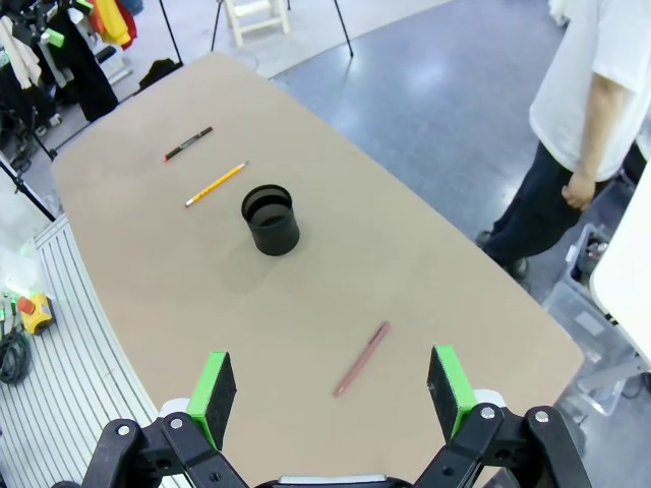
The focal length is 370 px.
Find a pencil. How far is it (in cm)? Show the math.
Position in the image: (385, 325)
Endpoints: (336, 396), (388, 322)
Size in the image = sqrt((388 - 336)^2 + (396 - 322)^2) = 90 px
True size: about 14.1 cm
Distance from the camera = focal length * true size / size in the image = 370 * 14.1 / 90 = 58.0 cm
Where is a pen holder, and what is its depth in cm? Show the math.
Position in the image: (277, 229)
Endpoints: (262, 186), (278, 256)
Size in the image = sqrt((278 - 262)^2 + (256 - 186)^2) = 72 px
True size: about 12.1 cm
Distance from the camera = focal length * true size / size in the image = 370 * 12.1 / 72 = 62.2 cm
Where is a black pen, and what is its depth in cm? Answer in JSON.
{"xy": [193, 139], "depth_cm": 78.0}
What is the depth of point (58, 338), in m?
0.725
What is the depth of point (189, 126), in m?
0.811
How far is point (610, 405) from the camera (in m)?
1.114
